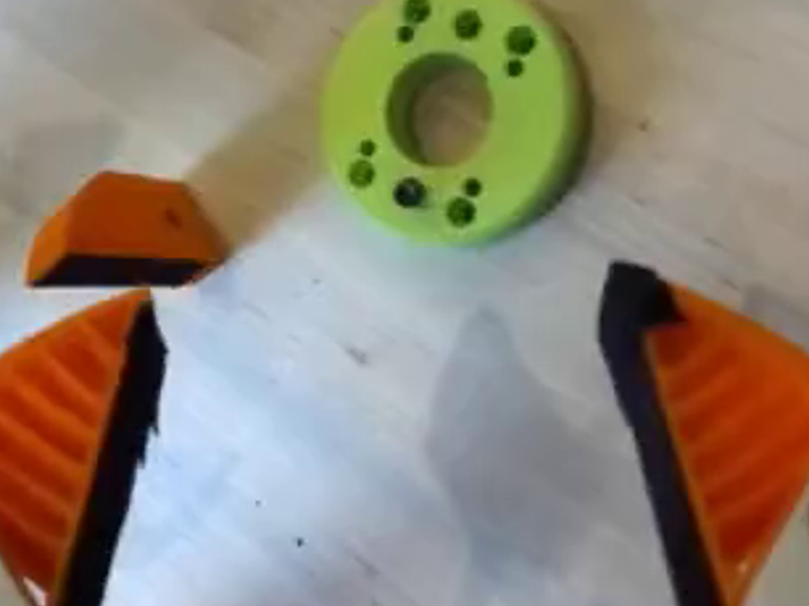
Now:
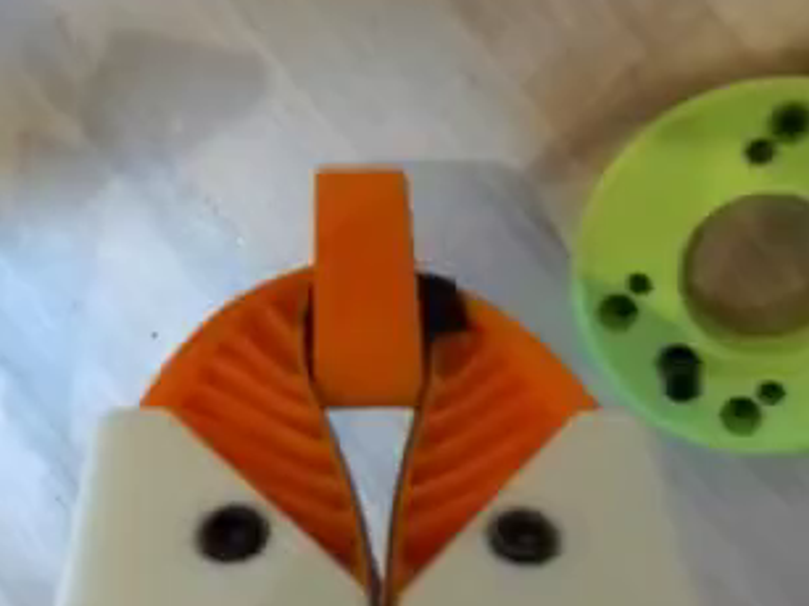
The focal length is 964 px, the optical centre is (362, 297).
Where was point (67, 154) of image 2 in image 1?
[3, 229]
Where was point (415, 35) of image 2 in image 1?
[204, 60]
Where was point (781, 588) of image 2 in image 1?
[543, 347]
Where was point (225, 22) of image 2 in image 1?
[88, 99]
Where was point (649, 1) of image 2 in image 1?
out of view
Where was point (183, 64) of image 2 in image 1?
[67, 137]
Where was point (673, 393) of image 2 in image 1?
[409, 215]
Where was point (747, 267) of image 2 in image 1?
[440, 123]
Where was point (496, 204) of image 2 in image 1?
[281, 149]
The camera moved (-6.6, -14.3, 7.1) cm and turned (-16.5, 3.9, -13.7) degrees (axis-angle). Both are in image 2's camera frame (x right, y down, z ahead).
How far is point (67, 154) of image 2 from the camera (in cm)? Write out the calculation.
Match in image 1: (3, 229)
Lens distortion: small
Without the rotation = (3, 229) rotated by (16.5, -3.9, 13.7) degrees = (-41, -172)
Parallax in y = -172 − 154 = -326 px
Pixels from centre = -172 − 297 = -469 px
Depth = (focal length × move down − pixels from centre × move ahead) ÷ parallax = (964 × (-14.3) − (-469) × 7.1) ÷ (-326) = (-13785.2 − (-3329.9)) ÷ (-326) = -10455.3 ÷ (-326) = 32.1 cm
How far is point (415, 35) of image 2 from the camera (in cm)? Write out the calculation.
Match in image 1: (204, 60)
Lens distortion: small
Without the rotation = (204, 60) rotated by (16.5, -3.9, 13.7) degrees = (217, -315)
Parallax in y = -315 − 35 = -350 px
Pixels from centre = -315 − 297 = -612 px
Depth = (focal length × move down − pixels from centre × move ahead) ÷ parallax = (964 × (-14.3) − (-612) × 7.1) ÷ (-350) = (-13785.2 − (-4345.2)) ÷ (-350) = -9440 ÷ (-350) = 27.0 cm
